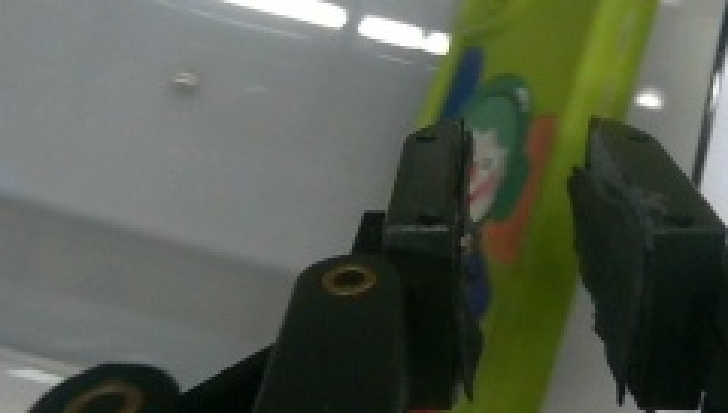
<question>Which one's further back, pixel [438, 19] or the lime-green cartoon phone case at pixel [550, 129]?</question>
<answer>pixel [438, 19]</answer>
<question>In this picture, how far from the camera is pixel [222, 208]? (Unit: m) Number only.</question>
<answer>0.196</answer>
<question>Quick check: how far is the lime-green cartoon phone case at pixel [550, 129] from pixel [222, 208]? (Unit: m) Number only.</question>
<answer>0.116</answer>
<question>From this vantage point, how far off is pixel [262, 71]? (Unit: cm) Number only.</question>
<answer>19.8</answer>
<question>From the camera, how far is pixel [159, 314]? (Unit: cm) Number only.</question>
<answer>19.6</answer>
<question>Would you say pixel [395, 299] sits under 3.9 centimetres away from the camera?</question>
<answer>No.</answer>
